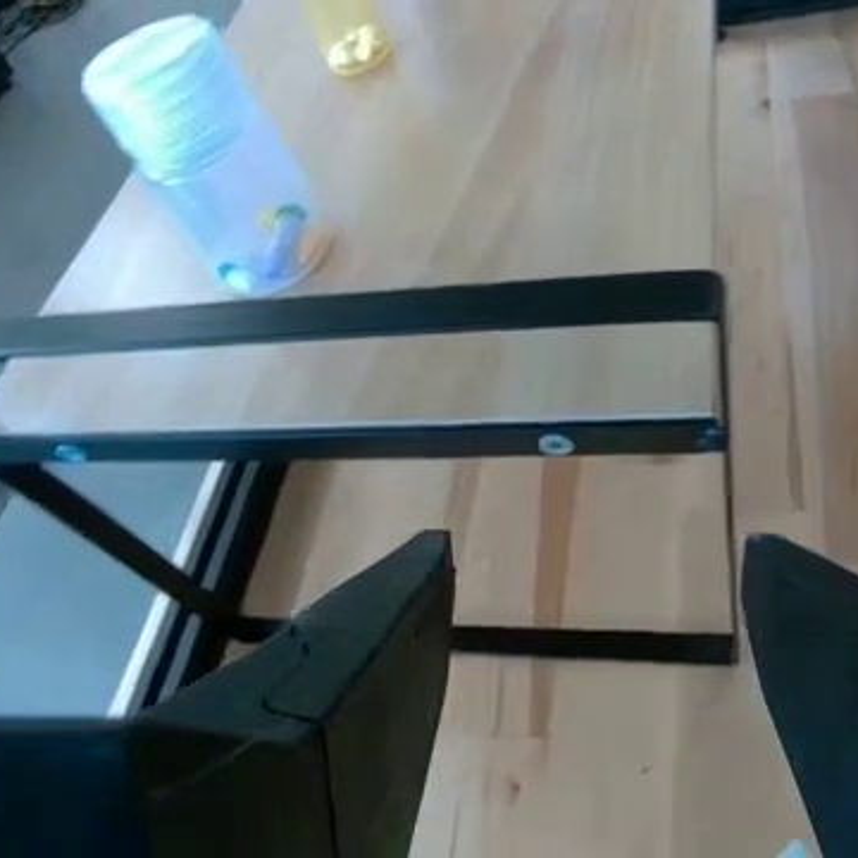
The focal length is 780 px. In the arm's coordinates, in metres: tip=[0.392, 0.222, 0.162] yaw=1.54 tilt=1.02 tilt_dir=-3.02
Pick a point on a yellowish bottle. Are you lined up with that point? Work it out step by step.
Yellowish bottle: at (356, 58)
Going straight down, the gripper lands at: (714, 815)
Error right in the image ~ -0.078 m
Error up in the image ~ 0.208 m
Image right, in the arm's axes = (cos(yaw), sin(yaw)) = (cos(1.54), sin(1.54)) = (0.031, 1.000)
Image up, in the arm's axes = (-sin(yaw), cos(yaw)) = (-1.000, 0.031)
Move = error right * image right + error up * image up = -0.078 * (0.031, 1.000) + 0.208 * (-1.000, 0.031) = (-0.210, -0.072) m
New position = tip + move = (0.392, 0.222) + (-0.210, -0.072) = (0.182, 0.150) m
Distance to move = sqrt((-0.210)**2 + (-0.072)**2) = 0.222 m
Lined up (within 0.02 m)? 0.222 >= 0.02, so no
